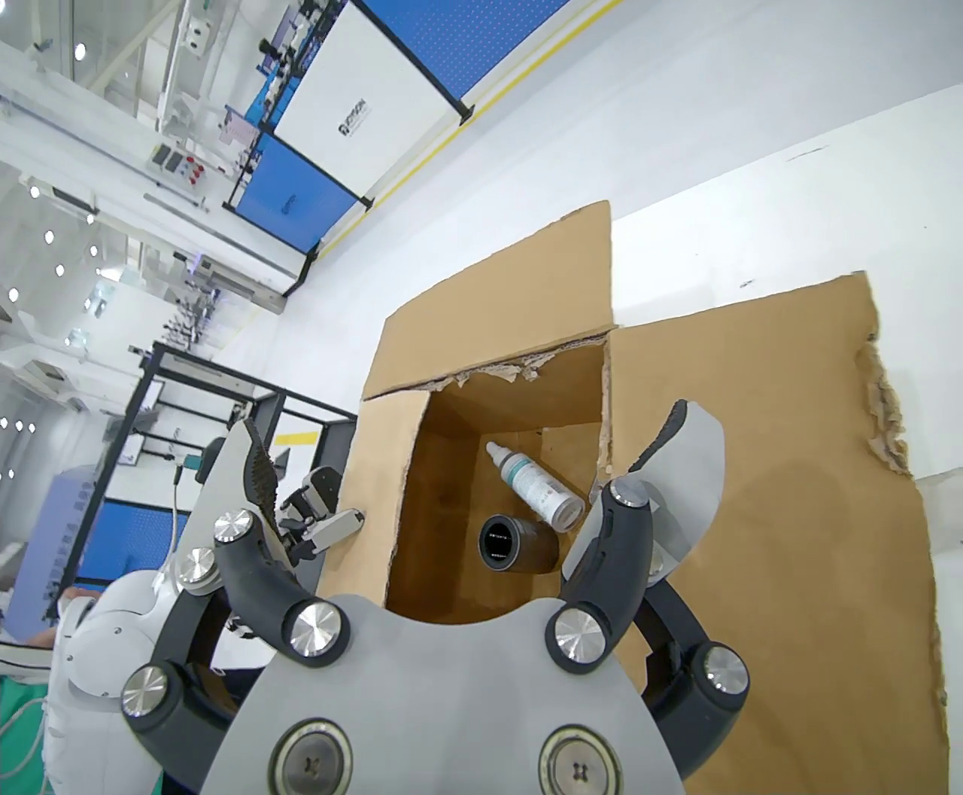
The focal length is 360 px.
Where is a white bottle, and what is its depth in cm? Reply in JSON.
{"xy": [534, 482], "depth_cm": 37.9}
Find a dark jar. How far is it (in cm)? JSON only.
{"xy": [517, 541], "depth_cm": 34.3}
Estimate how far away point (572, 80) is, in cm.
194.0
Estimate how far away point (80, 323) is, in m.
3.915
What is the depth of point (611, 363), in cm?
22.9
